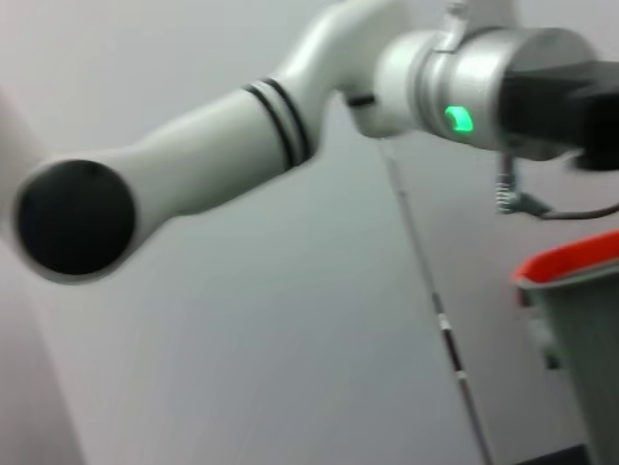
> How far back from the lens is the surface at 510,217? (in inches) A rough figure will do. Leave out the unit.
30
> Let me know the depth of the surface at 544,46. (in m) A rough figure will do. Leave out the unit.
0.41
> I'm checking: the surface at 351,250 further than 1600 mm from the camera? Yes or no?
No.
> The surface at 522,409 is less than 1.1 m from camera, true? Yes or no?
Yes.
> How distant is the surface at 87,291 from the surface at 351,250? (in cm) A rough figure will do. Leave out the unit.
27
